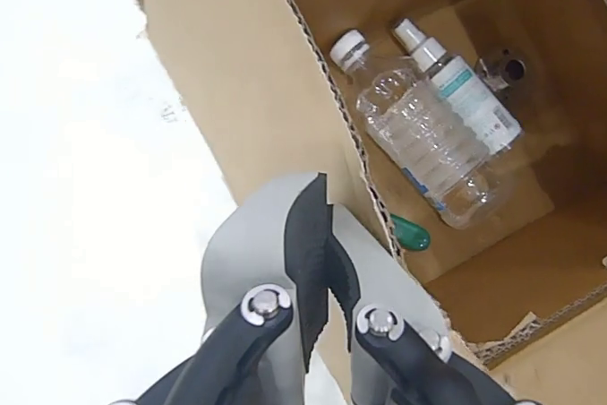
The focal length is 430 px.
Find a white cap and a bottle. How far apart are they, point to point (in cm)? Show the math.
White cap: at (425, 49), depth ≈ 35.2 cm
Bottle: at (401, 112), depth ≈ 33.5 cm
Difference in the image plane ≈ 6.1 cm
Depth difference = 35.2 − 33.5 = 1.7 cm
Straight-line distance = √(difference in the image plane² + depth difference²) = √(6.1² + 1.7²) = 6.3 cm
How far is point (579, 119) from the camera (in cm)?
38.5
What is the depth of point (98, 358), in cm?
35.5
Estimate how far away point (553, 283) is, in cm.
26.4
